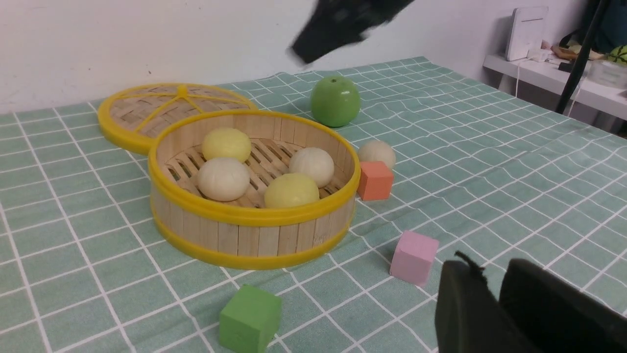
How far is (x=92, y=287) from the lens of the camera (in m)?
0.359

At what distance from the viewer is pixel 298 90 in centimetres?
78.9

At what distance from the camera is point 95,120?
598mm

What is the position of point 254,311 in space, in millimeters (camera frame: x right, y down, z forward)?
(-45, 94, 322)

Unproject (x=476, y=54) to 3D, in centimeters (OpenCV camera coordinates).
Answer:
(45.0, -35.6, 124.4)

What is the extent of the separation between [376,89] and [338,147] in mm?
396

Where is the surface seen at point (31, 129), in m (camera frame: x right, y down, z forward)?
(-0.357, -0.066, 0.557)

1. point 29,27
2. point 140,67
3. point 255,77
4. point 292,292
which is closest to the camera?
point 292,292

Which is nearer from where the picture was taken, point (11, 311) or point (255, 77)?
point (11, 311)

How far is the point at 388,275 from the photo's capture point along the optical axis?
1.380 feet

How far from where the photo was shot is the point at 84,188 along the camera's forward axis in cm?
46.7

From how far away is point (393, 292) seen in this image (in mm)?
402

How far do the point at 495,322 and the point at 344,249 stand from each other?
0.361m

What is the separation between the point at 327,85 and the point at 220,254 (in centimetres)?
35.4

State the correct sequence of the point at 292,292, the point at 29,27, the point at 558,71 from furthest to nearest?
the point at 558,71, the point at 29,27, the point at 292,292

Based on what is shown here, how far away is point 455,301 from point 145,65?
2.204 feet

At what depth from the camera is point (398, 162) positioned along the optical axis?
0.629 meters

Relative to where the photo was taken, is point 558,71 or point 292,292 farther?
point 558,71

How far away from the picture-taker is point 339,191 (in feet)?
1.403

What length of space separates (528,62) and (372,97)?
0.678 meters

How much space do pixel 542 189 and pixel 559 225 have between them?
0.088m

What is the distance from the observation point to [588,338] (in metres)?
0.084

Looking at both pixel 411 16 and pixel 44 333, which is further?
pixel 411 16
